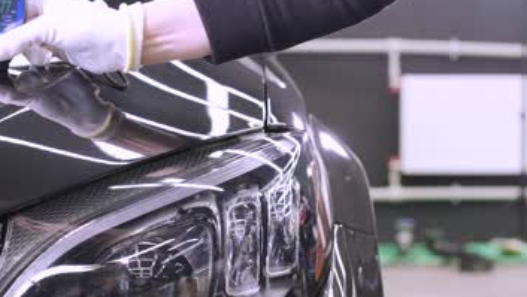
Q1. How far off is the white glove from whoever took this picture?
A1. 119.9cm

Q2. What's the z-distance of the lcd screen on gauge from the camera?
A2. 124.8cm

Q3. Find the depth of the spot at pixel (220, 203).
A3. 107.2cm

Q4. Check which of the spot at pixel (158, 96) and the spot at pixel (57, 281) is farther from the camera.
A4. The spot at pixel (158, 96)

